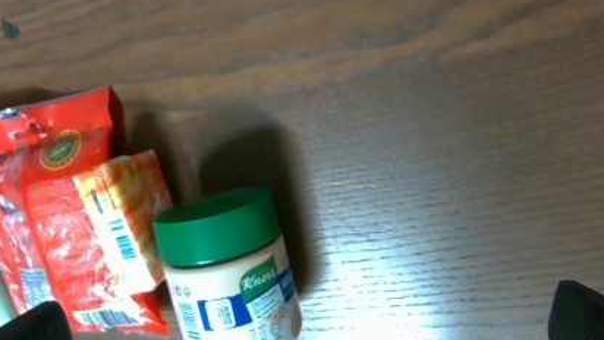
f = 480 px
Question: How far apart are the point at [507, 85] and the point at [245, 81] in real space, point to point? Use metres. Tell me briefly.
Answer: The point at [507, 85] and the point at [245, 81] are 0.141 metres apart.

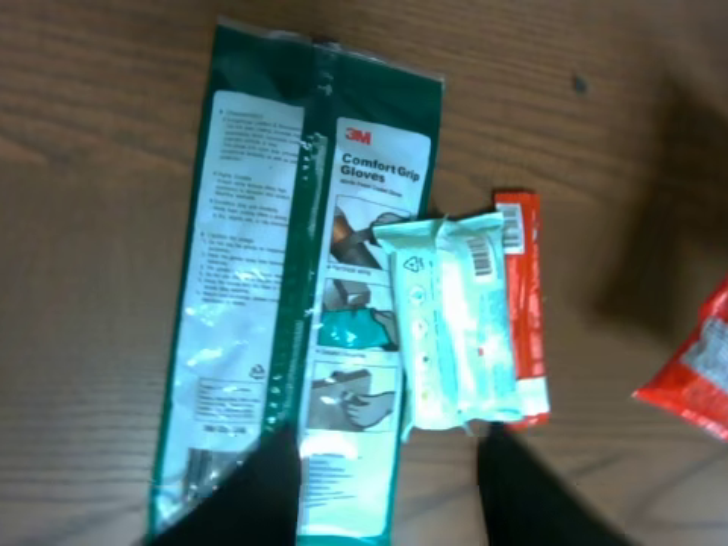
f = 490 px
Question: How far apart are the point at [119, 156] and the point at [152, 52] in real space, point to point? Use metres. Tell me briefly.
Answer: The point at [119, 156] and the point at [152, 52] are 0.061 metres apart.

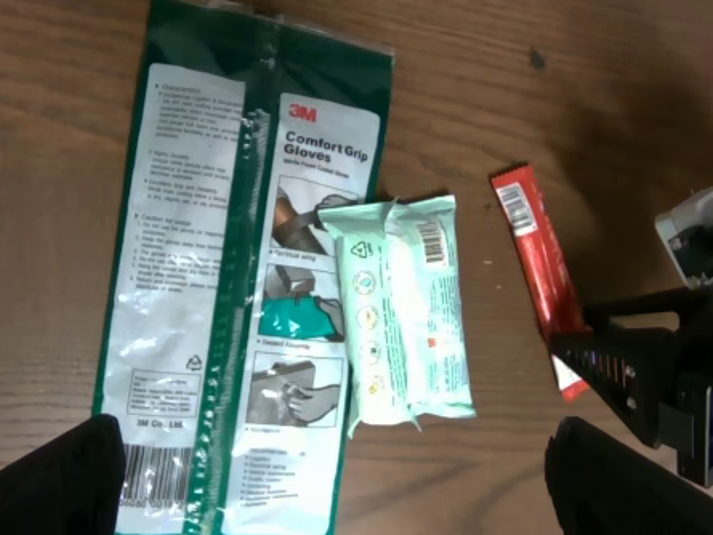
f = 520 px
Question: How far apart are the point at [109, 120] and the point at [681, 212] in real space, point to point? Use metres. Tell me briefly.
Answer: The point at [109, 120] and the point at [681, 212] are 0.281 metres apart.

